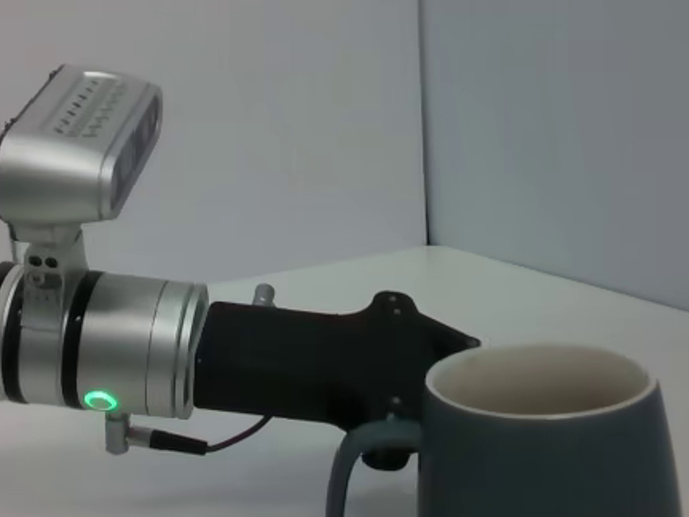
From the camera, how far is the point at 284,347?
0.383 metres

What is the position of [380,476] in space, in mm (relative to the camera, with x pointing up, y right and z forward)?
(-104, 17, 460)

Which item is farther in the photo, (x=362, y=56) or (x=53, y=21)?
(x=362, y=56)

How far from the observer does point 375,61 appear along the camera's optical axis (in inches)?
36.18

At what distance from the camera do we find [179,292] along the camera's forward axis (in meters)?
0.393

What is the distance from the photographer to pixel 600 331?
65.9 cm

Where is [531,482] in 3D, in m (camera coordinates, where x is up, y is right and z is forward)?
(-0.070, 0.058, 0.301)

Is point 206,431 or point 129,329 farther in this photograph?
point 206,431

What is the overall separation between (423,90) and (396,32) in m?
0.063

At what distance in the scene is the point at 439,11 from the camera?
0.905 m

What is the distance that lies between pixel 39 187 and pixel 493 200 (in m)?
0.586

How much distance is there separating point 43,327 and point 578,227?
50.7cm

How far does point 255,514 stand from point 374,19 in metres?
0.591

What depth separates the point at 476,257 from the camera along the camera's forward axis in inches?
35.72

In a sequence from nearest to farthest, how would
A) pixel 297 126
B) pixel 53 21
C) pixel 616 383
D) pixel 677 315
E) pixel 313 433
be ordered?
pixel 616 383 < pixel 313 433 < pixel 677 315 < pixel 53 21 < pixel 297 126

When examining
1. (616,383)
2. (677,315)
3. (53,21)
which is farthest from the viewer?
(53,21)

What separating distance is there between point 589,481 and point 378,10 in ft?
2.245

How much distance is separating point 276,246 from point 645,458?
62.2cm

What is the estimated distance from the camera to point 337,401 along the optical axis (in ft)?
1.238

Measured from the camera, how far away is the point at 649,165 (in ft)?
2.291

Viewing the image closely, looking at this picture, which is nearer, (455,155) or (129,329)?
(129,329)

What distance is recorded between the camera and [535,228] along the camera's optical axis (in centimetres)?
82.7

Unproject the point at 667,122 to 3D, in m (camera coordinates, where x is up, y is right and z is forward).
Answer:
(0.095, 0.225, 0.676)
